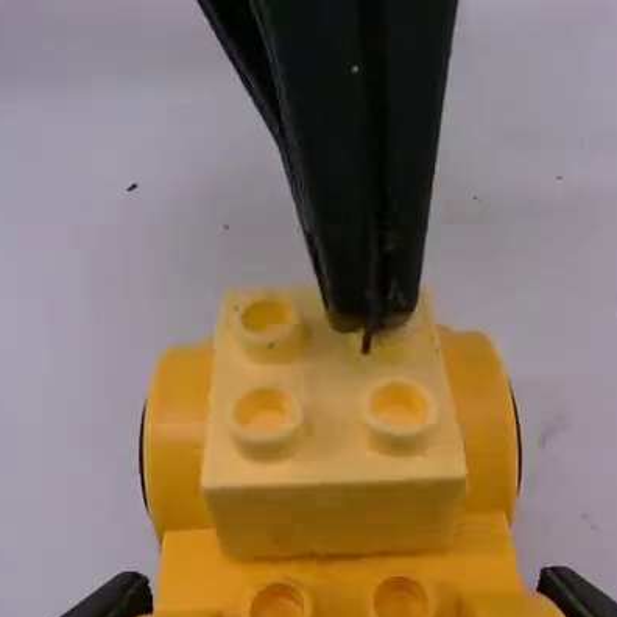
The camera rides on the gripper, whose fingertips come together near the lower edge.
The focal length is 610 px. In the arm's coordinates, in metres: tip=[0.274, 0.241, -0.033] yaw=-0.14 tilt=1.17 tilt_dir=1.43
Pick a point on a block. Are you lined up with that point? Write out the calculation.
Block: pixel (335, 458)
Where the gripper would land if lowered straight down: (347, 605)
Error right in the picture ≈ -0.001 m
Error up in the picture ≈ 0.007 m
Picture right, in the arm's axes = (cos(yaw), sin(yaw)) = (cos(-0.14), sin(-0.14)) = (0.990, -0.140)
Picture up, in the arm's axes = (-sin(yaw), cos(yaw)) = (0.140, 0.990)
Move = error right × picture right + error up × picture up = -0.001 × (0.990, -0.140) + 0.007 × (0.140, 0.990) = (0.000, 0.007) m
New position = tip + move = (0.274, 0.241) + (0.000, 0.007) = (0.274, 0.248) m
Distance to move = √(0.000² + 0.007²) = 0.007 m
Lined up (within 0.02 m)? 0.007 < 0.02, so yes
